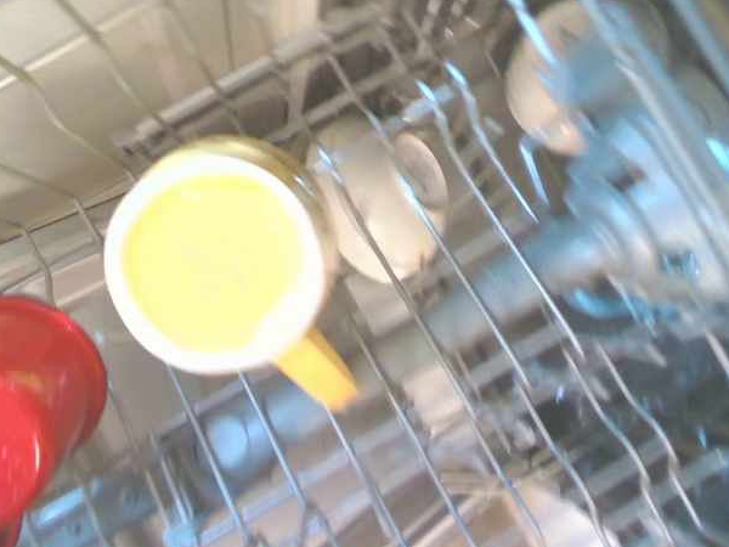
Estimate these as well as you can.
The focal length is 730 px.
closer: point (216, 389) or point (208, 253): point (208, 253)
the yellow mug near (216, 255) z distance from camera: 28 cm
range to point (66, 385): 34 cm
depth at point (265, 457): 39 cm
closer to camera (point (288, 512) vs point (192, 274)): point (192, 274)
point (479, 320) distance from lens: 40 cm
